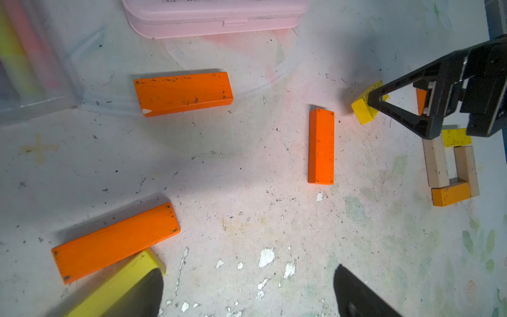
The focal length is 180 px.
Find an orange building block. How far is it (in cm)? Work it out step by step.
Location: (104, 247)
Edge pixels: (110, 226), (123, 258)
Span in the image = √((123 − 110)² + (258 − 226)²) = 35 px
Physical span ≈ 2.8 cm
Depth = focal length × physical span ÷ span in the image = 180 × 2.8 ÷ 35 = 14.4 cm
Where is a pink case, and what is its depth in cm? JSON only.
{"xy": [159, 19], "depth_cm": 15.6}
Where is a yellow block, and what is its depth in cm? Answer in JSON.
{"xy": [95, 305], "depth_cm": 14.2}
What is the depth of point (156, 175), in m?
0.171
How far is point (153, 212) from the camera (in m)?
0.160
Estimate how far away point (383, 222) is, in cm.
26.5
